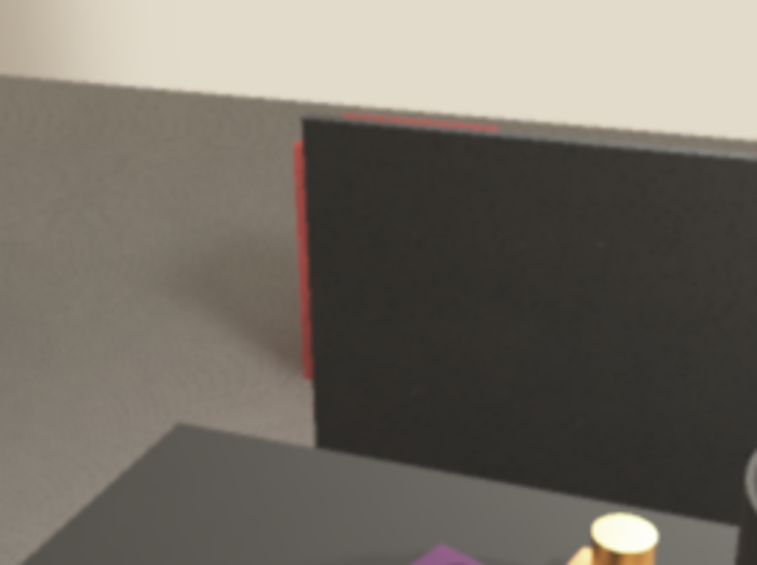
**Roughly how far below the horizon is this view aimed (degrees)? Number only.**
22

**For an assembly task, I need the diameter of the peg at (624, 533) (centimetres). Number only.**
4.3

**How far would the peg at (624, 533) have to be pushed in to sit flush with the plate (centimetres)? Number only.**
4.3

